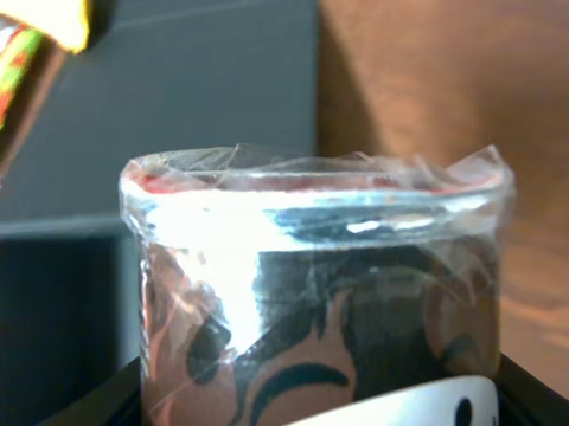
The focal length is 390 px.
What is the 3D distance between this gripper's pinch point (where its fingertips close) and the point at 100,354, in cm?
27.0

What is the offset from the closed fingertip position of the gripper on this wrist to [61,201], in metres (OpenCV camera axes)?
(-0.139, -0.041, 0.143)

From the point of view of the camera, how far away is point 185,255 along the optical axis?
6.3cm

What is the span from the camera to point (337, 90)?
0.886ft

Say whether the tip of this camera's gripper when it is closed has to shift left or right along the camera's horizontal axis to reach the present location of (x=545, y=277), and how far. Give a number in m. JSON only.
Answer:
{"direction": "right", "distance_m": 0.159}

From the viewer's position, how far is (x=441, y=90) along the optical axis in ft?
0.827

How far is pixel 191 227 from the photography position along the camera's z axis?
0.204 ft

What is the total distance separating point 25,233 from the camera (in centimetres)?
23.8

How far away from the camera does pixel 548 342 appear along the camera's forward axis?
9.00 inches

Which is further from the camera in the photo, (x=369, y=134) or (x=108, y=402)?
(x=369, y=134)

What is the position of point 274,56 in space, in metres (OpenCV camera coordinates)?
(-0.006, -0.103, 0.252)

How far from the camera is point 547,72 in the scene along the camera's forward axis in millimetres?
235

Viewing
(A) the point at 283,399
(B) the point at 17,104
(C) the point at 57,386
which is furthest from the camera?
(B) the point at 17,104

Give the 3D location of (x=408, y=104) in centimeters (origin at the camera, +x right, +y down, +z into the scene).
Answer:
(8.5, -7.4, 25.7)

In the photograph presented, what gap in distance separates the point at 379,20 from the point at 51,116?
0.239m

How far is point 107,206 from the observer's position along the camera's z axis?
22.7cm

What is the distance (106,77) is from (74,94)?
0.084ft

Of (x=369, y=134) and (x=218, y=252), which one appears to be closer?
(x=218, y=252)

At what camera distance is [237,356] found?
2.33 inches

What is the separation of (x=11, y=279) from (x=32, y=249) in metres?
0.023

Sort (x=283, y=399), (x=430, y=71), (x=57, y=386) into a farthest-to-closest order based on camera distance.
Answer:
(x=57, y=386) > (x=430, y=71) > (x=283, y=399)

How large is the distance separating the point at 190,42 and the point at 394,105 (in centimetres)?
15.2

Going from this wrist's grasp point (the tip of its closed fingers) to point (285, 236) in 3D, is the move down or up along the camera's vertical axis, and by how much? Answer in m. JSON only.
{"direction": "up", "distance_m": 0.031}

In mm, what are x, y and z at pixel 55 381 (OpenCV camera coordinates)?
(-160, 118, 281)

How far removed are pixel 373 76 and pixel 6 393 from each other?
31.3 centimetres

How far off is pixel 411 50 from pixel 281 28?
0.299ft

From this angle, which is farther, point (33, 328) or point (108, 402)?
point (33, 328)
